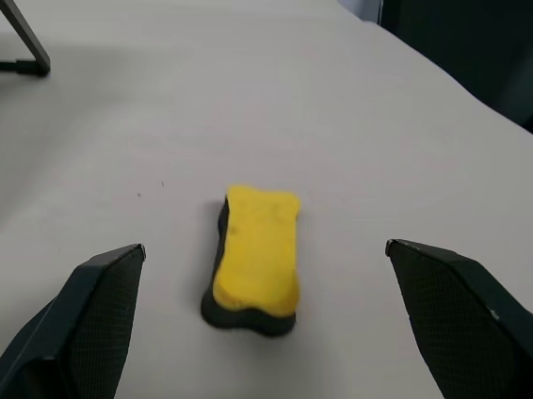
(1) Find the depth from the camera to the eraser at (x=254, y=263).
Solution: Measured from the camera, the eraser at (x=254, y=263) is 14.4 centimeters away.
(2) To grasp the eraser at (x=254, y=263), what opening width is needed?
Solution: The eraser at (x=254, y=263) is roughly 3.2 centimeters across.
